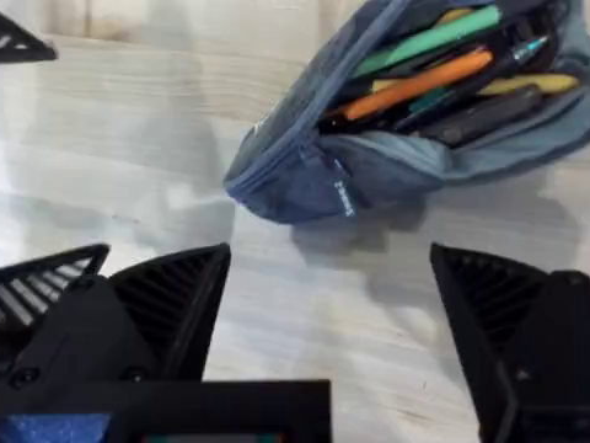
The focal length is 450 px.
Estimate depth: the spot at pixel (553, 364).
10.6 centimetres or so.
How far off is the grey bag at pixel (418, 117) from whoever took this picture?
Depth: 25.2 centimetres.
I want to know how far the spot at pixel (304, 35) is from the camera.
Estimated at 30.8 centimetres.
